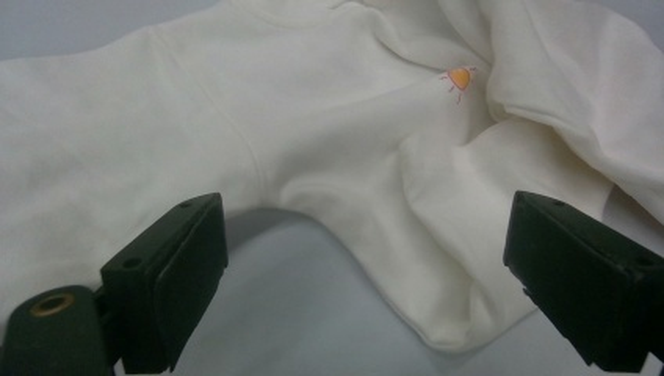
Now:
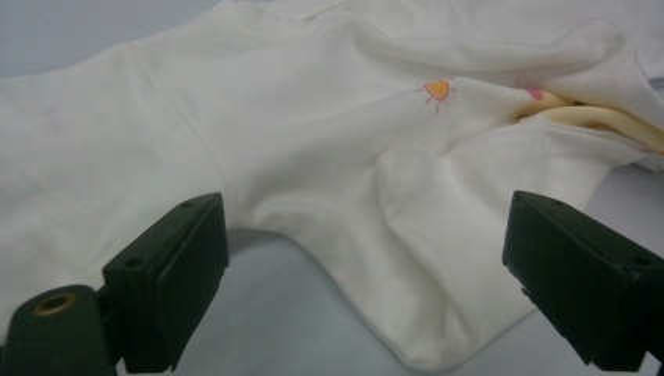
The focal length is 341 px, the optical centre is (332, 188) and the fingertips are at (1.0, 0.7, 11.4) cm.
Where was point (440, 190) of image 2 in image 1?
[461, 178]
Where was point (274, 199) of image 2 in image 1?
[301, 180]
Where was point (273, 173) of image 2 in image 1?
[299, 154]
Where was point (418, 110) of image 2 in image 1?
[441, 98]
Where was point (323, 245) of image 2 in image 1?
[348, 226]
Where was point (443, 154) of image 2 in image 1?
[464, 144]
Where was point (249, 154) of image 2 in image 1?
[276, 136]
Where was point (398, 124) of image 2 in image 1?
[421, 111]
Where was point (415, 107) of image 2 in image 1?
[439, 95]
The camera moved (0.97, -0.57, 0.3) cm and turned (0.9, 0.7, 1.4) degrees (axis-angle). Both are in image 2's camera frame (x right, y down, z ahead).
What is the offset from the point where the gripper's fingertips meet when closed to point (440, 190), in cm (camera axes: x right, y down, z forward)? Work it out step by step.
Same point in image 1: (461, 178)
Lens distortion: small
Without the rotation = (461, 178) rotated by (-0.9, -0.7, -1.4) degrees = (456, 180)
Shift in x = 456 - 440 = 16 px
Pixels from centre = 456 - 332 = 124 px
Depth = (focal length × move right - pixels from centre × move ahead) / shift = (341 × 0.97 - 124 × 0.3) / 16 = (330.77 - 37.2) / 16 = 293.57 / 16 = 18.3 cm
Right of the camera = (x - centre x) × depth / focal length = (440 - 332) × 18.3 / 341 = 5.8 cm
Down from the camera = (y - centre y) × depth / focal length = (190 - 188) × 18.3 / 341 = 0.1 cm
Offset = (right, down, depth) - fingertips = (5.8, 0.1, 18.3) - (1.0, 0.7, 11.4) = (4.8, -0.6, 6.9) cm
Between the fingers? no
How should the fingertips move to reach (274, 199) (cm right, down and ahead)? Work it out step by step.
Same point in image 1: (301, 180)
Lens distortion: small
Without the rotation = (301, 180) rotated by (-0.9, -0.7, -1.4) degrees = (297, 186)
Shift in x = 297 - 274 = 23 px
Pixels from centre = 297 - 332 = -35 px
Depth = (focal length × move right - pixels from centre × move ahead) / shift = (341 × 0.97 - (-35) × 0.3) / 23 = (330.77 - (-10.5)) / 23 = 341.27 / 23 = 14.8 cm
Right of the camera = (x - centre x) × depth / focal length = (274 - 332) × 14.8 / 341 = -2.5 cm
Down from the camera = (y - centre y) × depth / focal length = (199 - 188) × 14.8 / 341 = 0.5 cm
Offset = (right, down, depth) - fingertips = (-2.5, 0.5, 14.8) - (1.0, 0.7, 11.4) = (-3.5, -0.2, 3.4) cm
Between the fingers? no
